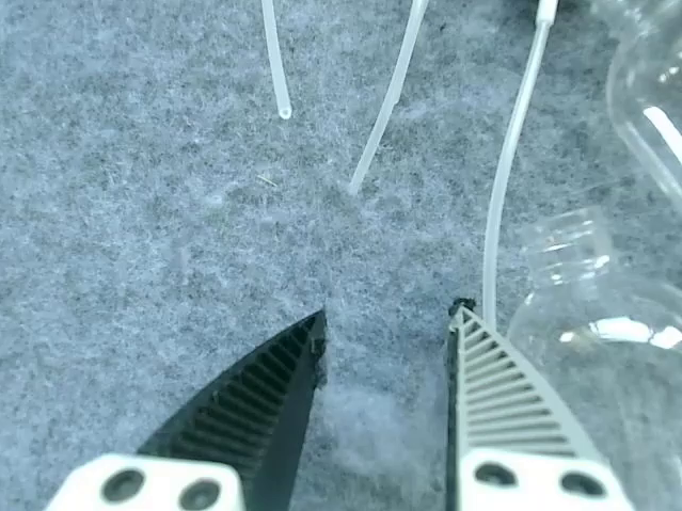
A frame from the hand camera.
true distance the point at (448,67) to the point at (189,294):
99 millimetres
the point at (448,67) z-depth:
132 millimetres
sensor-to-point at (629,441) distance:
124 millimetres
